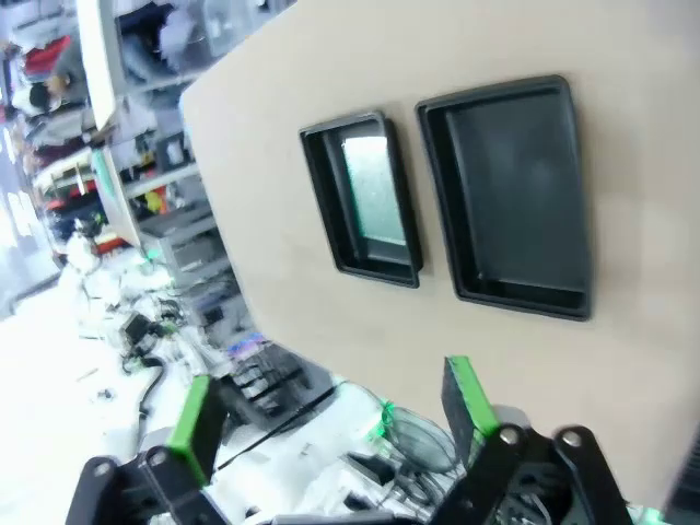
Question: How much further from the lens than point (455, 404) is point (556, 347), in millimetres? Format: JSON
Answer: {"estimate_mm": 218}

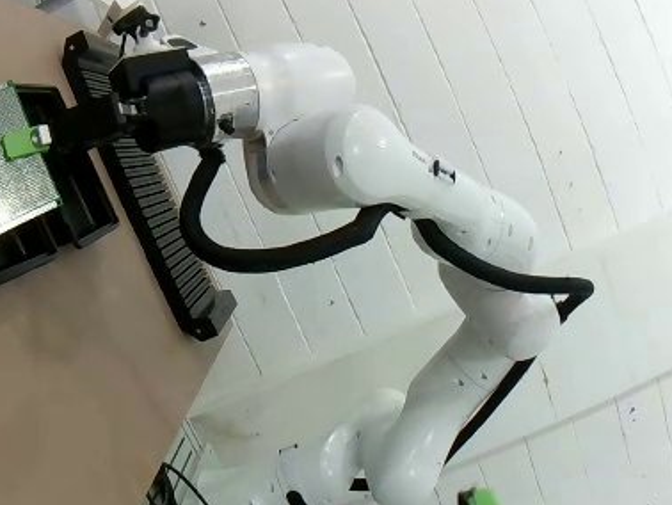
Question: How much further from the lens than point (120, 111) is point (644, 319), in millimetres? Format: JSON
Answer: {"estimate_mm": 1560}

